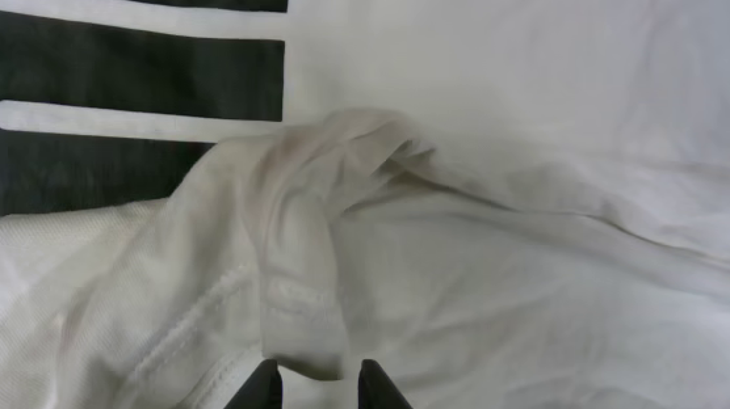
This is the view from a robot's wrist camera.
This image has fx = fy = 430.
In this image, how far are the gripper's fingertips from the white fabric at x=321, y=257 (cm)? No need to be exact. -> Approx. 4 cm.
